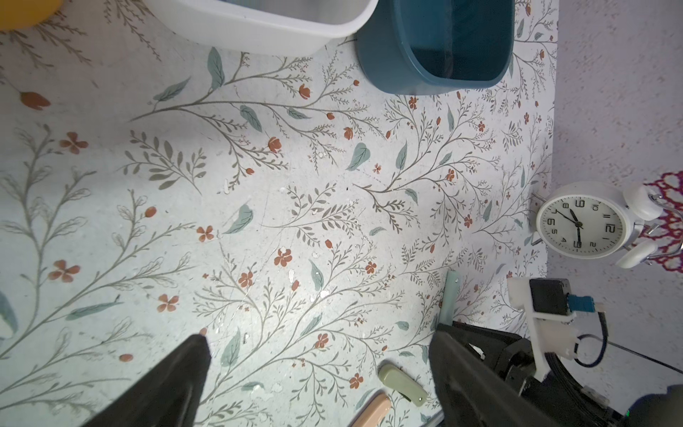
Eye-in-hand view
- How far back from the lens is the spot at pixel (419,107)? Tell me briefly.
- The depth is 27.3cm.
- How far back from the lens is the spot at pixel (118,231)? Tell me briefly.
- The depth is 16.2cm.
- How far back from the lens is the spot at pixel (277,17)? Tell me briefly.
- The depth is 13.2cm.
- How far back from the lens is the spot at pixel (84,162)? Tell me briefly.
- The depth is 15.1cm.
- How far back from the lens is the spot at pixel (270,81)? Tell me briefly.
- The depth is 19.7cm.
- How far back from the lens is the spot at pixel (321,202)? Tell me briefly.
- The depth is 22.9cm.
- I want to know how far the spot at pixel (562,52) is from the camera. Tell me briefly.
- 45.3cm or so.
